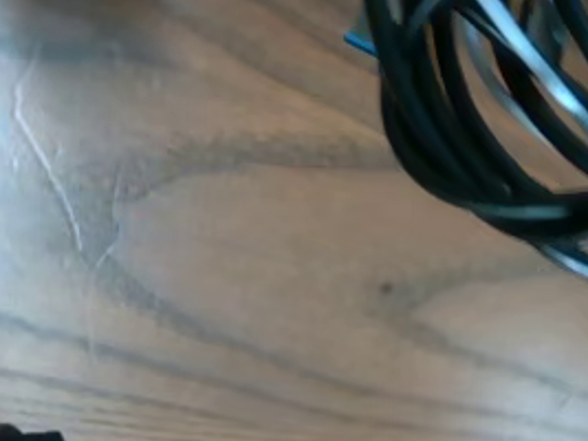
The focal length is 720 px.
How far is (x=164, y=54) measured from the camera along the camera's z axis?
0.522 ft

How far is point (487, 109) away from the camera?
191 mm

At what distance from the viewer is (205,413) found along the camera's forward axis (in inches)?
8.47

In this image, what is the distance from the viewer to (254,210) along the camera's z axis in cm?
18.6

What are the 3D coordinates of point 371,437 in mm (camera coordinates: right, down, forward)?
(27, 74, 243)

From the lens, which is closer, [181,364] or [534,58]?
[534,58]

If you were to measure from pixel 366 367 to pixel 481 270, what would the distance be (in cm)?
4.7

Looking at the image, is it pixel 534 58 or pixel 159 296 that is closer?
pixel 534 58

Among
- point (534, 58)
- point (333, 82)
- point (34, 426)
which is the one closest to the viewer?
point (534, 58)

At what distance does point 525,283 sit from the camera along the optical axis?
0.755ft

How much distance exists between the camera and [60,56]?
153mm

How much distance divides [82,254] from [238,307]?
45mm

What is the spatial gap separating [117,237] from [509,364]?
5.74 inches

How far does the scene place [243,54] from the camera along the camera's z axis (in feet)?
0.538

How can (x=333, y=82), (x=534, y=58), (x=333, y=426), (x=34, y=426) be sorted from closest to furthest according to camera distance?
(x=534, y=58) → (x=333, y=82) → (x=34, y=426) → (x=333, y=426)

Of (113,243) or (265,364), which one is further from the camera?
(265,364)

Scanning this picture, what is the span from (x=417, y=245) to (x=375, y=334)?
0.032 metres

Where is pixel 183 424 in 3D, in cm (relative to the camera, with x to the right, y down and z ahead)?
(-3.2, 6.0, 21.4)

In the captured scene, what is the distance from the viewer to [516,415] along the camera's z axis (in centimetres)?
26.4

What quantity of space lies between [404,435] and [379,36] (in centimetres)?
15.1

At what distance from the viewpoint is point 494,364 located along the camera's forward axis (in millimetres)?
246

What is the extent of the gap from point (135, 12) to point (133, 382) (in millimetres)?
101

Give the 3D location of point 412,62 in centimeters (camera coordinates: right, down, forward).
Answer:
(2.6, -3.4, 15.1)
